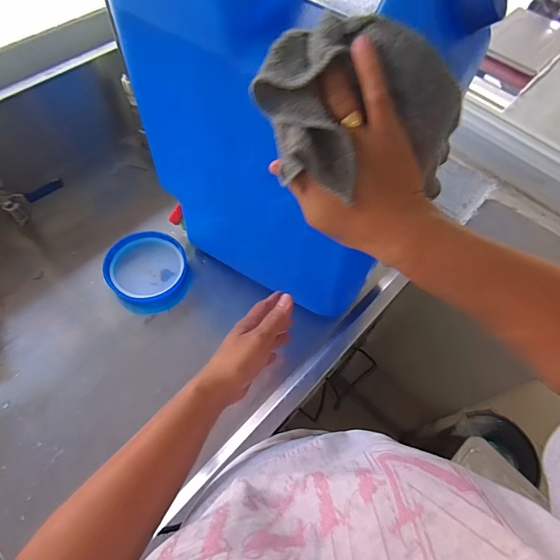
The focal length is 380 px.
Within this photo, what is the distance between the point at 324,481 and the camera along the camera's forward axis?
0.246 m

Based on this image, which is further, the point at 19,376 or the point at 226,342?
the point at 19,376

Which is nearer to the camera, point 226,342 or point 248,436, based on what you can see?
point 226,342

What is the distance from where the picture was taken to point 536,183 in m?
0.562

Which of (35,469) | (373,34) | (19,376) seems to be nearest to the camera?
(373,34)

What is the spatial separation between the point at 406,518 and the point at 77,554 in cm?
24.0

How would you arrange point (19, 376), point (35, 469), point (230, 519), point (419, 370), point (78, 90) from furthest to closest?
point (419, 370)
point (78, 90)
point (19, 376)
point (35, 469)
point (230, 519)

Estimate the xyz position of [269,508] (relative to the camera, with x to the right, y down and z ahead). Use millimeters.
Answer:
(-7, 150, 240)

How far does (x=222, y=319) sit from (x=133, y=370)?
14.6 centimetres

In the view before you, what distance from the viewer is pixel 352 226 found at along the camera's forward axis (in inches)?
11.64

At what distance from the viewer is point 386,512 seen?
20.8 cm

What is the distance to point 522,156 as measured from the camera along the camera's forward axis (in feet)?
1.841

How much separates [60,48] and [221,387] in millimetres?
604

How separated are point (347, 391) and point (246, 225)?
0.990m

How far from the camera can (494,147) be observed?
0.577 meters

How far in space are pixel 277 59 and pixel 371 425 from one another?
4.245 feet

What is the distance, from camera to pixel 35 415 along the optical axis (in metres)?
0.488

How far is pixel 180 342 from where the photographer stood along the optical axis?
55.6 centimetres

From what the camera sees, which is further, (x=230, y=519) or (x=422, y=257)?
(x=422, y=257)

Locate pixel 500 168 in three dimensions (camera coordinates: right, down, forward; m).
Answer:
(0.336, -0.169, 0.586)

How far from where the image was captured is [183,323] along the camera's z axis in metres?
0.572

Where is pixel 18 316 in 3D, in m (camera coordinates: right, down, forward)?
(-0.393, 0.055, 0.559)

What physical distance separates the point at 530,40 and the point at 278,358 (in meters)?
1.579
